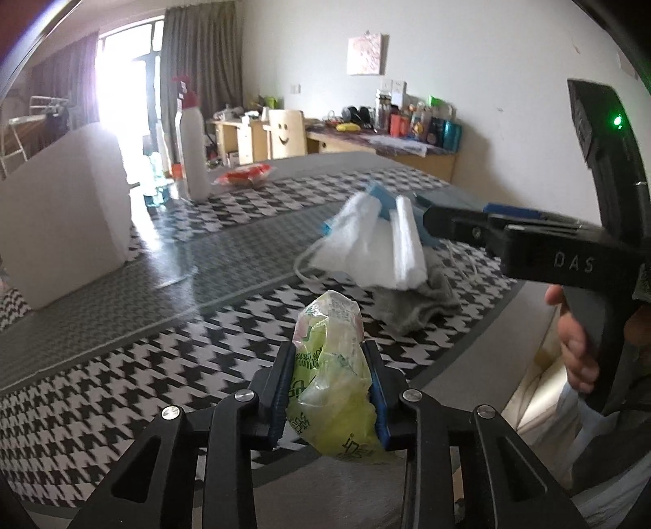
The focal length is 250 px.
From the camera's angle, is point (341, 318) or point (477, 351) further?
point (477, 351)

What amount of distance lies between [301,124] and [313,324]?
1.069 meters

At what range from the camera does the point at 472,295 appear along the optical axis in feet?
0.666

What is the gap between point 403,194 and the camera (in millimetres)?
380

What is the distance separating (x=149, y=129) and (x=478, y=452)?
13.278ft

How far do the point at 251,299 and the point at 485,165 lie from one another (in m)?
1.177

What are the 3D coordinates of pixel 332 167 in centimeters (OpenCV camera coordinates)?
(1.1, -24.0, 47.8)

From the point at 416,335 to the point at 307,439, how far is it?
0.370 ft

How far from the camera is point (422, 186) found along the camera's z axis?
1.406ft

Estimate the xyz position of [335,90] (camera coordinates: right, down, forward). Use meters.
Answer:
(0.064, -1.381, 1.407)

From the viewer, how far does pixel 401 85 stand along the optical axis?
1.008m

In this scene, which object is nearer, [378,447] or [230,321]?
[378,447]

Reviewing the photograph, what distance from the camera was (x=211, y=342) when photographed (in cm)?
15.3

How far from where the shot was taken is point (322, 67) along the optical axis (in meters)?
1.382

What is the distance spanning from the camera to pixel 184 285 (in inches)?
7.62

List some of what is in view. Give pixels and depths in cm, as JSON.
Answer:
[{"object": "green plastic packet", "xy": [332, 374], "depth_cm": 8.8}, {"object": "houndstooth table", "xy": [122, 366], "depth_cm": 12.6}, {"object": "white face mask", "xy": [366, 248], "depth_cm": 20.8}]

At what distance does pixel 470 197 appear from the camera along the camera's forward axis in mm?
419

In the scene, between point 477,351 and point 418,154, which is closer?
point 477,351
